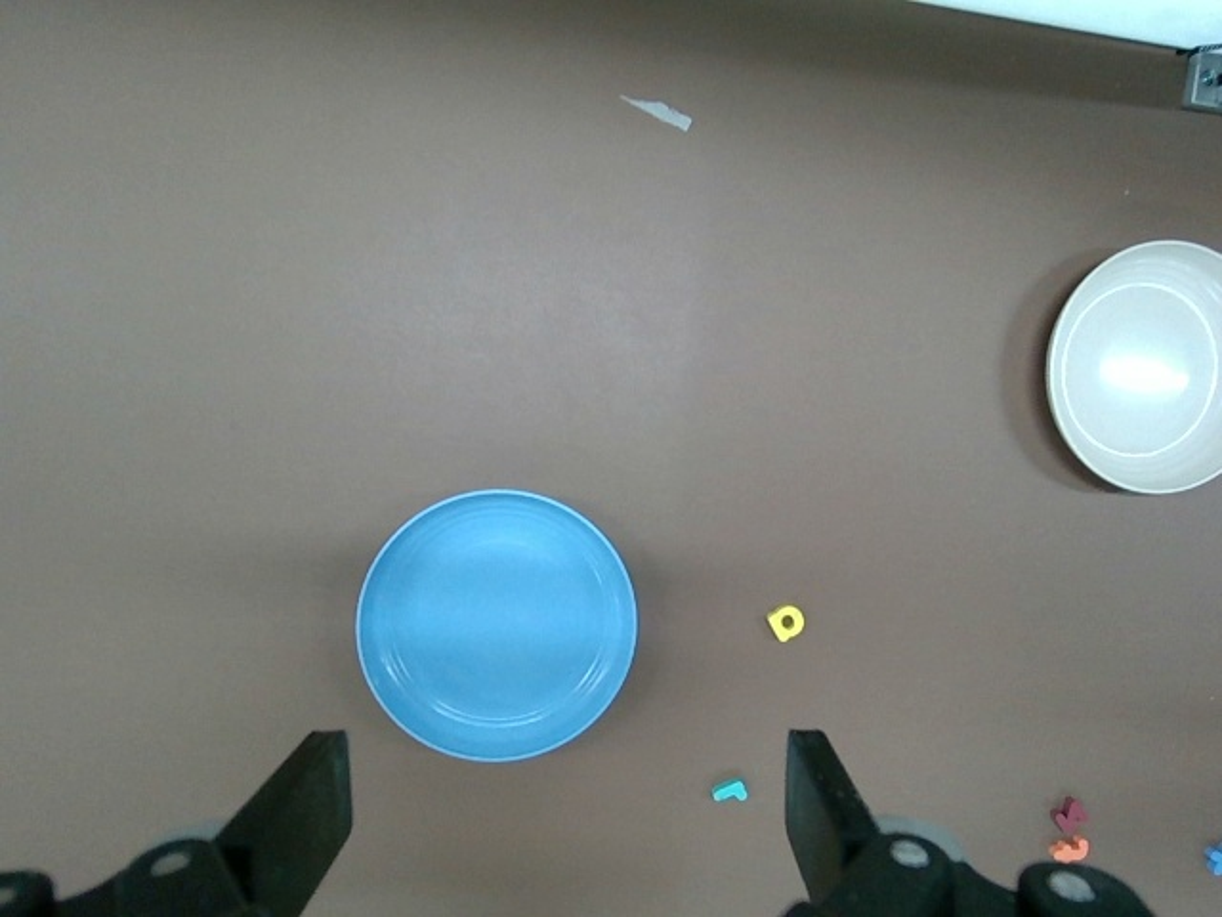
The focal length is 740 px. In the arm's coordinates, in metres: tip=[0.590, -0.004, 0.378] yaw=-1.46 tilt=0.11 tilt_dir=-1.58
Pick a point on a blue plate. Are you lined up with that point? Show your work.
Blue plate: pixel (499, 606)
Going straight down, the gripper lands at: (547, 503)
Gap right in the image ≈ -0.038 m
Gap up in the image ≈ -0.078 m
Image right, in the arm's axes = (cos(yaw), sin(yaw)) = (cos(-1.46), sin(-1.46)) = (0.111, -0.994)
Image up, in the arm's axes = (-sin(yaw), cos(yaw)) = (0.994, 0.111)
Move = gap right × image right + gap up × image up = -0.038 × (0.111, -0.994) + (-0.078) × (0.994, 0.111) = (-0.082, 0.029) m
New position = tip + move = (0.590, -0.004) + (-0.082, 0.029) = (0.508, 0.025) m
Distance to move = √((-0.082)² + 0.029²) = 0.087 m
Lined up (within 0.02 m)? 0.087 ≥ 0.02, so no
